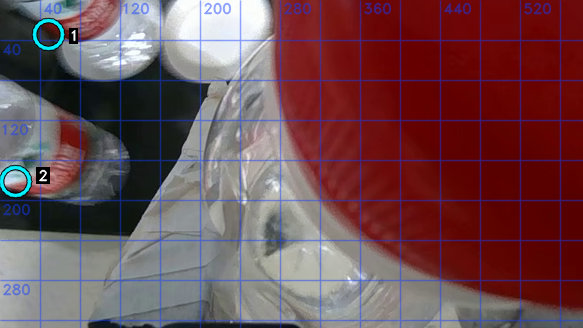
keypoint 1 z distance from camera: 40.6 cm
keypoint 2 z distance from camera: 29.9 cm
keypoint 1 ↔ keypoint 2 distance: 17.8 cm
